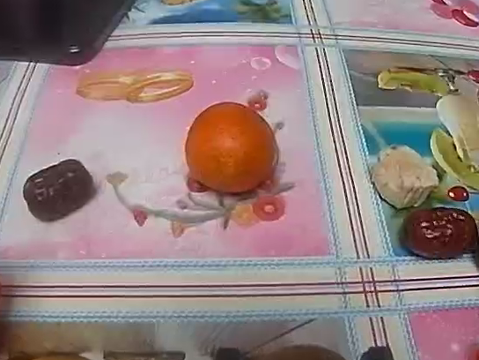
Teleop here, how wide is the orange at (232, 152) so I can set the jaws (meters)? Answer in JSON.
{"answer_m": 0.032}
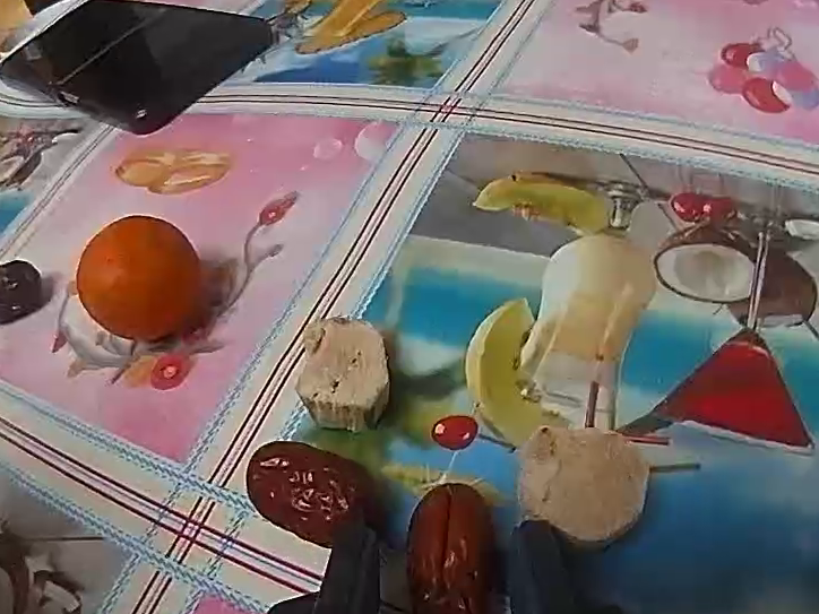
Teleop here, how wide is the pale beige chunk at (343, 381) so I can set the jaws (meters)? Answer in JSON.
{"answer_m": 0.020}
